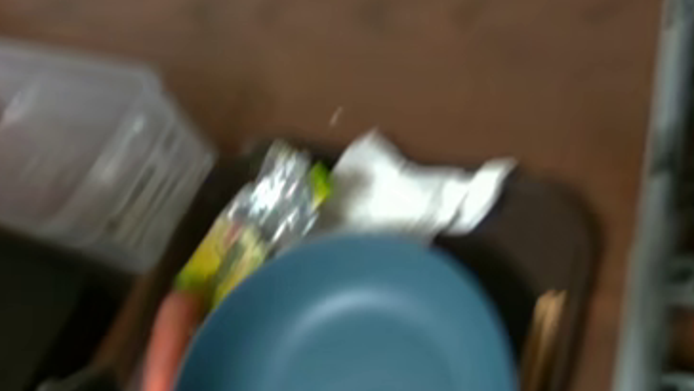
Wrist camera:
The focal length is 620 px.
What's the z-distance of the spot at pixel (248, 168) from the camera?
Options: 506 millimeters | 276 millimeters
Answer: 506 millimeters
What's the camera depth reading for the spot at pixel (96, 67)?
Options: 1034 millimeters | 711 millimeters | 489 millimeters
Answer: 489 millimeters
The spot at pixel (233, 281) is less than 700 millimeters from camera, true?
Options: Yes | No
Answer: Yes
